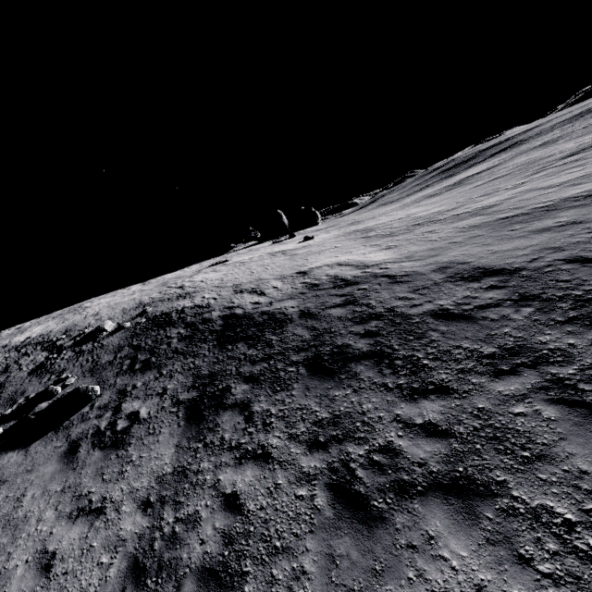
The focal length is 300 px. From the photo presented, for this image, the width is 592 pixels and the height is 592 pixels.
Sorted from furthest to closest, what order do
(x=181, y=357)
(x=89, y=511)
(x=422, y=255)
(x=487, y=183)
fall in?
(x=487, y=183), (x=422, y=255), (x=181, y=357), (x=89, y=511)

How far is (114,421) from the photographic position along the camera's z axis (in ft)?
33.2

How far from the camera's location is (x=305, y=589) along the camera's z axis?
412 centimetres

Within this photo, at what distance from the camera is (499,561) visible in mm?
3555

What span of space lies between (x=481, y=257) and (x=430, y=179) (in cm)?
7308

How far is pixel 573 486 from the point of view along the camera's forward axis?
3.90m

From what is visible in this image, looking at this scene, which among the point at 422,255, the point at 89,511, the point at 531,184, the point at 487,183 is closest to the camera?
the point at 89,511

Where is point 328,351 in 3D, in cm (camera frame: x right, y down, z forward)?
(106, 180, 952)

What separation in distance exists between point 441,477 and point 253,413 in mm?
4902

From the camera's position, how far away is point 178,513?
20.0ft

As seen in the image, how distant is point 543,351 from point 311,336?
6642 mm

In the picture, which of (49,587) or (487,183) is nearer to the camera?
(49,587)

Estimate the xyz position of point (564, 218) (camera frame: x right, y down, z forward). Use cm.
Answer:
(1067, -307, 1176)

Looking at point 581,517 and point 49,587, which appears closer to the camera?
point 581,517

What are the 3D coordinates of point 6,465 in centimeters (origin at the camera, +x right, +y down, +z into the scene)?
(-953, 558, 973)

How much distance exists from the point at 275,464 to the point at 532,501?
14.3 feet

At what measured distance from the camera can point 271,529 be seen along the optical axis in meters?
5.05

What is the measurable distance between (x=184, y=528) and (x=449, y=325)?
7839 millimetres

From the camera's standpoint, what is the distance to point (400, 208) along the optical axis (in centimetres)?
4447

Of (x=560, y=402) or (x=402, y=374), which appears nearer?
(x=560, y=402)

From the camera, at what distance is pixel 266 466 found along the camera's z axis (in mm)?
6324

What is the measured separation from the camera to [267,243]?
62.8 m

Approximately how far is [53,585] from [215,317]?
37.6 ft
